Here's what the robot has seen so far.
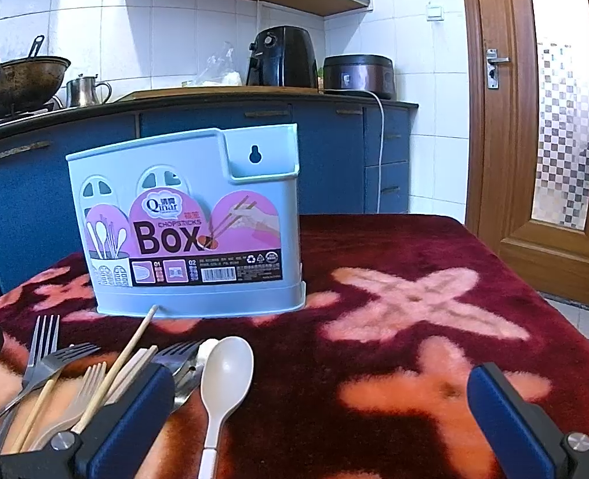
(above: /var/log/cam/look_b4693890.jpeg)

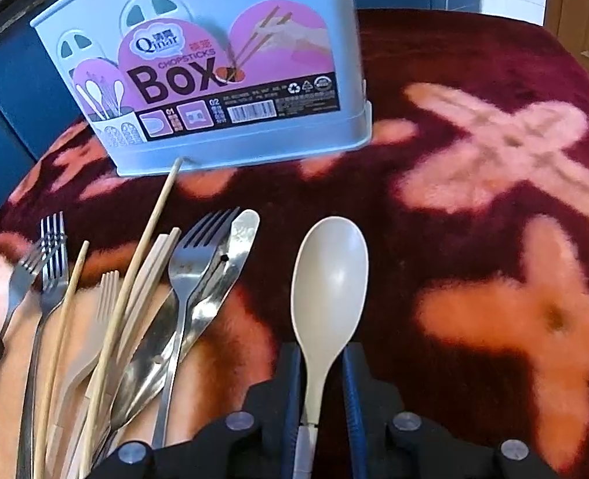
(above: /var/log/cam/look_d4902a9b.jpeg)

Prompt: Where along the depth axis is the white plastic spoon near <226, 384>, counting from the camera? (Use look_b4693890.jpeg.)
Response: 0.171 m

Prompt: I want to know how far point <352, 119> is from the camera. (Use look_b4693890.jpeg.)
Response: 1.224 m

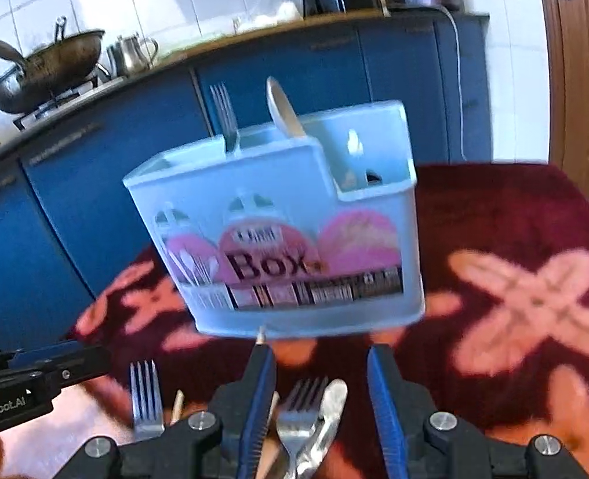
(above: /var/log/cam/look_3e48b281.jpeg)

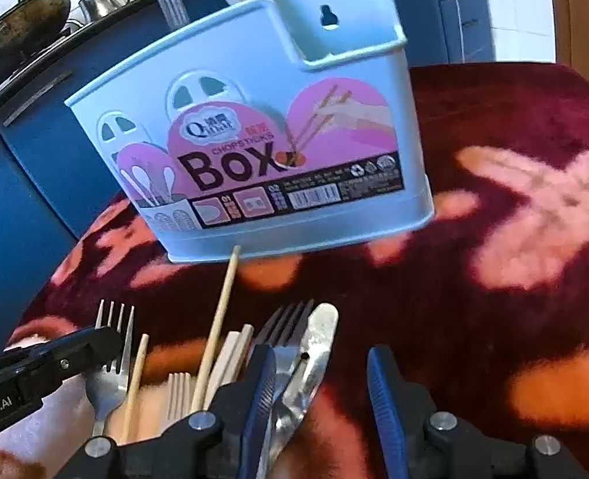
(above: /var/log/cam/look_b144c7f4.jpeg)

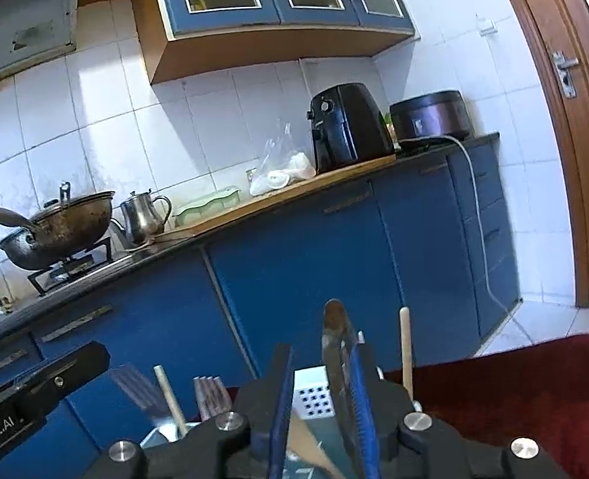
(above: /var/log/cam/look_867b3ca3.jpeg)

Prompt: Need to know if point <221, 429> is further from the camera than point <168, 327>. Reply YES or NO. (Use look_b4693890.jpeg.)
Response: NO

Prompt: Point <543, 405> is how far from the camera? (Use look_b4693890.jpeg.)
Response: 0.130 m

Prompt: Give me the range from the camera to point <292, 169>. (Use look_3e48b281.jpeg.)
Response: 0.193 m

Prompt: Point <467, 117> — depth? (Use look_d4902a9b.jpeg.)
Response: 0.199 m

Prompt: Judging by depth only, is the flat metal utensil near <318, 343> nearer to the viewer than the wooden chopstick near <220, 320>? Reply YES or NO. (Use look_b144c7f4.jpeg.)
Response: YES

